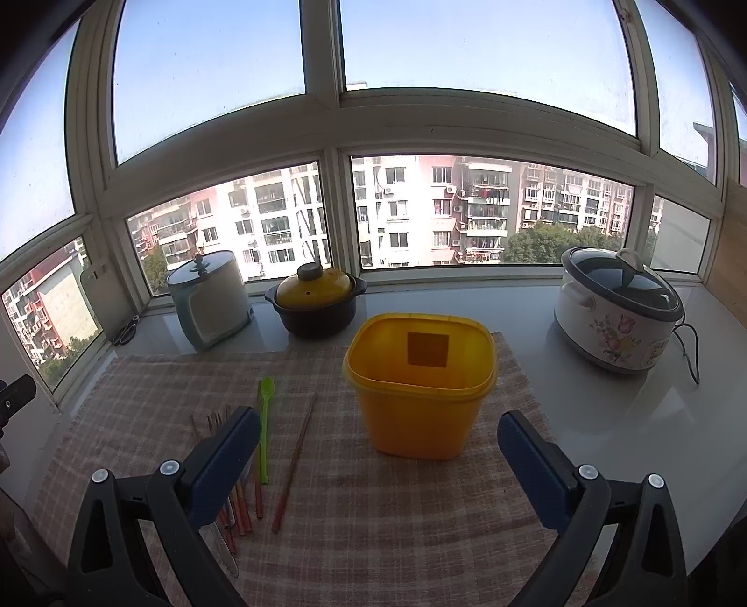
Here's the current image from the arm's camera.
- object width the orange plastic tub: 0.12m
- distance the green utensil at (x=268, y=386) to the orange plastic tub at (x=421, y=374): 0.23m
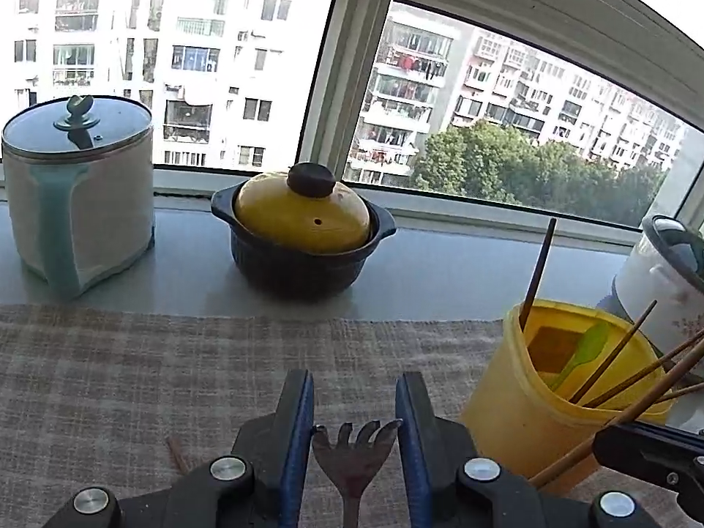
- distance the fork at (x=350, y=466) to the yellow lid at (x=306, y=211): 0.35m
